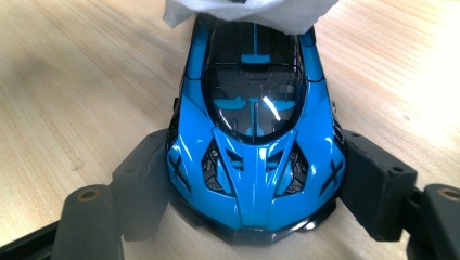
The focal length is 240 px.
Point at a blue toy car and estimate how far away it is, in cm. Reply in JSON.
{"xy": [256, 157], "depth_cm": 7.4}
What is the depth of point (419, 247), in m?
0.06
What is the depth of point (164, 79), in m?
0.14
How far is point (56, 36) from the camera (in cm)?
15.7
